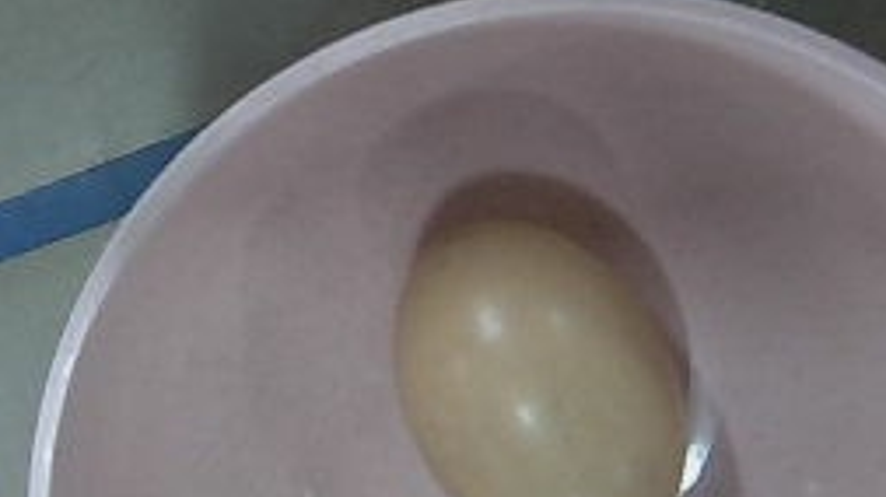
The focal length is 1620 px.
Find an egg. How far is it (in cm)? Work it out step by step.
Pixel: (537, 379)
Endpoints: (400, 392), (684, 392)
Span in the image = 684 - 400 = 284 px
Actual span: about 4.4 cm
Distance from the camera = focal length * actual span / span in the image = 1620 * 4.4 / 284 = 25.1 cm
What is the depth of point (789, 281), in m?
0.264
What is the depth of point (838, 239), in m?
0.253
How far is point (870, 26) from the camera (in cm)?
27.0
